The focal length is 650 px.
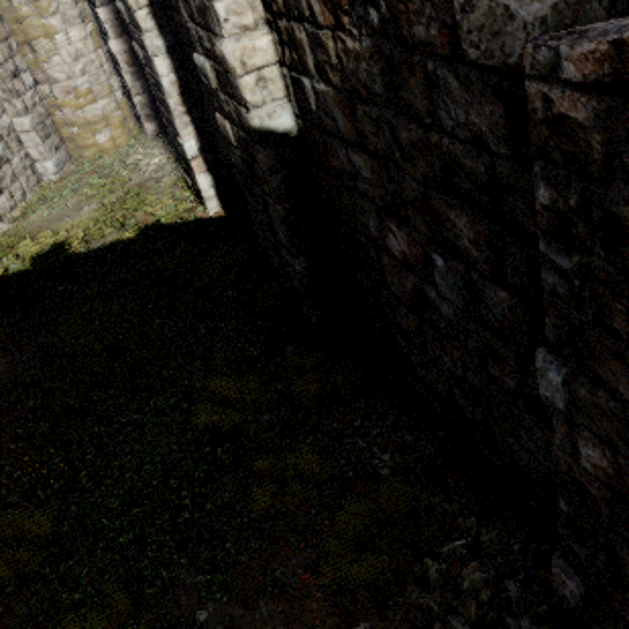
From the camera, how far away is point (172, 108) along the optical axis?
9636mm

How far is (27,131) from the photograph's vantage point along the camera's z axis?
1357cm

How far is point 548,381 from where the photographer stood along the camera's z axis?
10.3 ft

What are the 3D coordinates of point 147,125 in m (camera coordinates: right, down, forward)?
(-3.81, -4.40, 14.51)

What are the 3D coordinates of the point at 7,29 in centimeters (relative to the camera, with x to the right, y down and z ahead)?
(-640, -599, 1300)

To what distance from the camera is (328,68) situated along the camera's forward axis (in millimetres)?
4713

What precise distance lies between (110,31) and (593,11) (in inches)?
502

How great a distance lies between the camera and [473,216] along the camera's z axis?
387cm

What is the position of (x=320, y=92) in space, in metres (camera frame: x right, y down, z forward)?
(0.05, -1.82, 5.08)

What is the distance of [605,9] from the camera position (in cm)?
264

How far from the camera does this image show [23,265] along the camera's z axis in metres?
11.5

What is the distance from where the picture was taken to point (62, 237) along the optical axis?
11.8m

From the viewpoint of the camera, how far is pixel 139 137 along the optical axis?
1491 centimetres
